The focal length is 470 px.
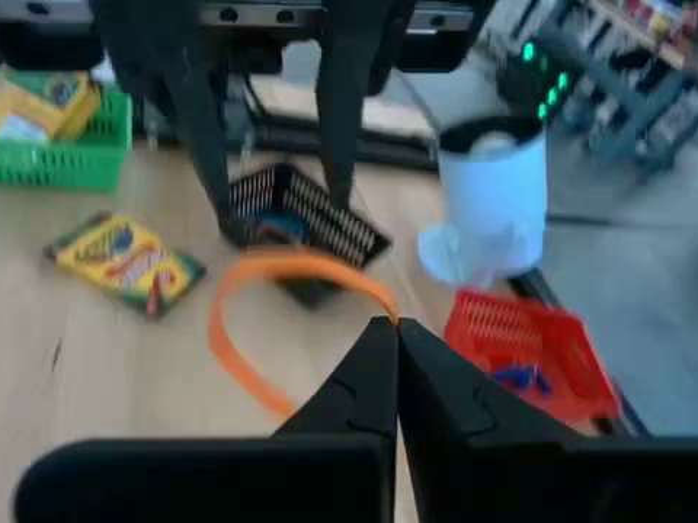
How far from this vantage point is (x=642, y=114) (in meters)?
2.861

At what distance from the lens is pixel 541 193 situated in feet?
1.559

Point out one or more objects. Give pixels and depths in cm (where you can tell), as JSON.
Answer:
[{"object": "black basket", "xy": [304, 214], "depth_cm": 52.1}, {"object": "orange rubber band", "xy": [272, 311]}]

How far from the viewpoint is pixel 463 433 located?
0.061 meters

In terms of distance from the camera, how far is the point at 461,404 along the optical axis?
0.066m

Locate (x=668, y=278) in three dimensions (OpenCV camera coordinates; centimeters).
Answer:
(178.4, 9.3, 259.7)

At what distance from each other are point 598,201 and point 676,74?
32.40 inches

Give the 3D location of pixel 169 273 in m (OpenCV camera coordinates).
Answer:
(-0.156, 0.011, 0.412)

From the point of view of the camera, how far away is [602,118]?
350.9cm

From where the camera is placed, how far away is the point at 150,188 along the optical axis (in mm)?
491

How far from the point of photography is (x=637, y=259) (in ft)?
8.604

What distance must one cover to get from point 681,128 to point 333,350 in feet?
12.771

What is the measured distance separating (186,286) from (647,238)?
312.6 centimetres

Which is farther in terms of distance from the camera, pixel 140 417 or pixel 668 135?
pixel 668 135

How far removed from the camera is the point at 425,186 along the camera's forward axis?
68.2 cm

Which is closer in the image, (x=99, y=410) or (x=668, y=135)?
(x=99, y=410)

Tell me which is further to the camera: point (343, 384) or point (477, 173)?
point (477, 173)

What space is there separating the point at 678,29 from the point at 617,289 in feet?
5.761
